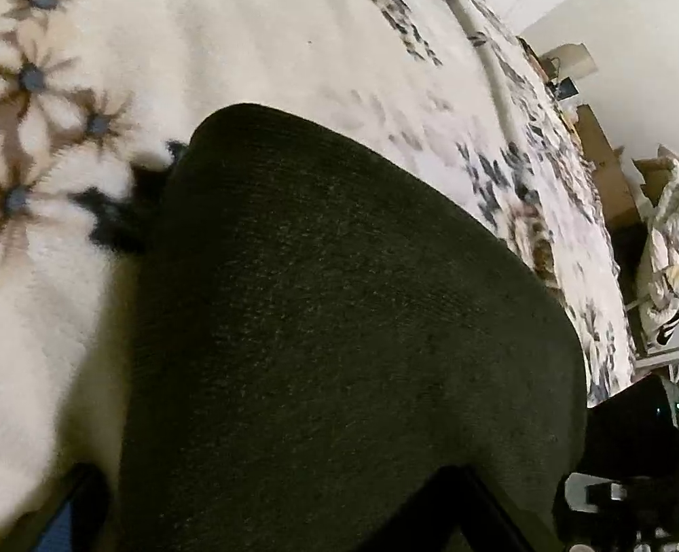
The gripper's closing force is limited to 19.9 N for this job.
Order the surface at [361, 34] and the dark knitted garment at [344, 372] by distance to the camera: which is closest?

The dark knitted garment at [344, 372] is the nearer one.

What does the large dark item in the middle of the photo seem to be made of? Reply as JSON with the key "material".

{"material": "fabric"}

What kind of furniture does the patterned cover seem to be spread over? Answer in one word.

Bed

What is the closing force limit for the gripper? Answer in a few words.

19.9 N

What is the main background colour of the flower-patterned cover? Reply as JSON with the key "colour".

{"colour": "cream"}

